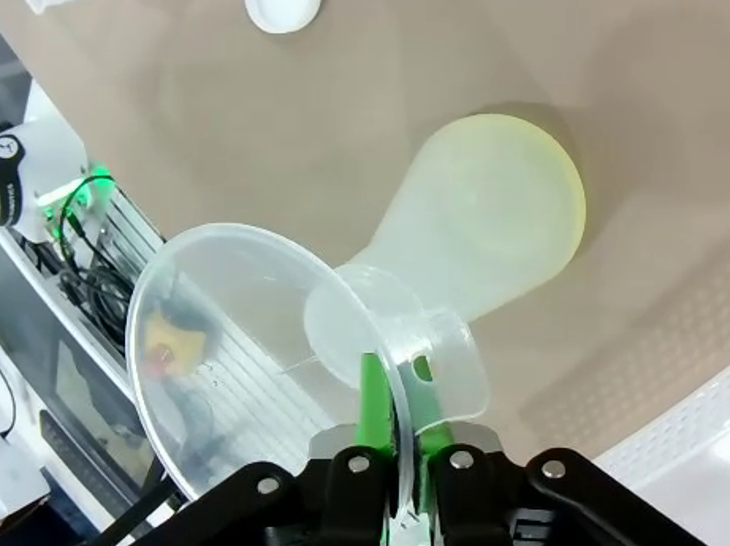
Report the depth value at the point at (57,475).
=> It's 121.7 cm away.
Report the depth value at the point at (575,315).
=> It's 33.1 cm away.
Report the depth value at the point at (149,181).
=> It's 47.2 cm away.
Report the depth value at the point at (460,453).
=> It's 10.6 cm away.
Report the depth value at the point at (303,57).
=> It's 35.1 cm away.
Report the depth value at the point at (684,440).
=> It's 26.9 cm away.
